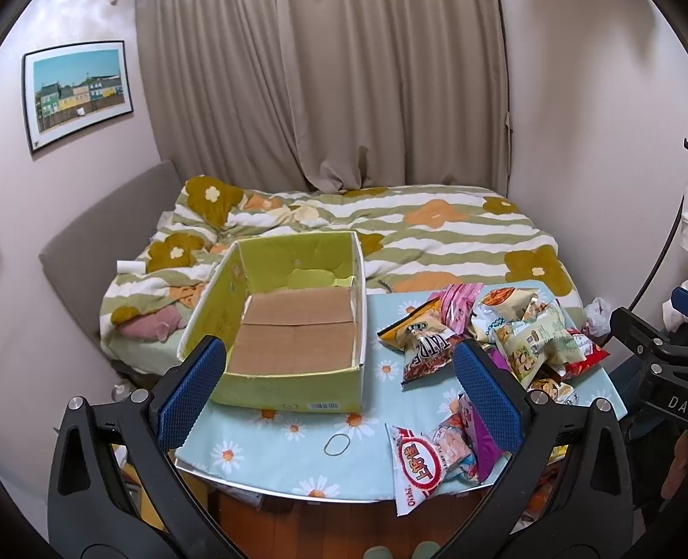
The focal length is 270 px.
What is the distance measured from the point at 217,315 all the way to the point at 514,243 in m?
1.06

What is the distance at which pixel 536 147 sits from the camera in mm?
1018

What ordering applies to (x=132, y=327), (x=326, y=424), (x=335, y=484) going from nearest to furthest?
(x=335, y=484) < (x=326, y=424) < (x=132, y=327)

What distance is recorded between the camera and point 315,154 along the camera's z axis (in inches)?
51.89

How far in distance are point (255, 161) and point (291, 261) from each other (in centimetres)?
109.1

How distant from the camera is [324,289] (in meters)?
0.57

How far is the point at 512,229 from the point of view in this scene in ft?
3.24

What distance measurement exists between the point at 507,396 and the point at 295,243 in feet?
1.55

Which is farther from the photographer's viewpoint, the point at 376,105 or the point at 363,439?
the point at 376,105

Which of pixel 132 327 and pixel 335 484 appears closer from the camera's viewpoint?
pixel 335 484

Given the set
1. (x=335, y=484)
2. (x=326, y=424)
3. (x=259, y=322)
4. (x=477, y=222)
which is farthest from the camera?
(x=477, y=222)

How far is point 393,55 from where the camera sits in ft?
3.37

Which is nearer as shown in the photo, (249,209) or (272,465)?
(272,465)

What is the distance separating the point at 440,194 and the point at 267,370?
1202mm

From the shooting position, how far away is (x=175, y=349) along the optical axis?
750 millimetres

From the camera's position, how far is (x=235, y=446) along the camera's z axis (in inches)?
12.63

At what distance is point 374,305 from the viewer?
0.54m

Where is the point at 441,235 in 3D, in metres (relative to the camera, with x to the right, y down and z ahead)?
(0.387, -0.172, 1.015)

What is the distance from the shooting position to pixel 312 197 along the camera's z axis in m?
1.38

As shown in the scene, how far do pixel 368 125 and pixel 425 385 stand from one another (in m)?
1.28

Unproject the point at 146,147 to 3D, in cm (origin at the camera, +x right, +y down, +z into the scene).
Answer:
(-120.2, -78.6, 116.6)

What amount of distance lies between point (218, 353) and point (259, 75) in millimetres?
1465

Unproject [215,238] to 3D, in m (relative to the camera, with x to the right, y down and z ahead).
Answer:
(-0.604, -0.189, 1.154)
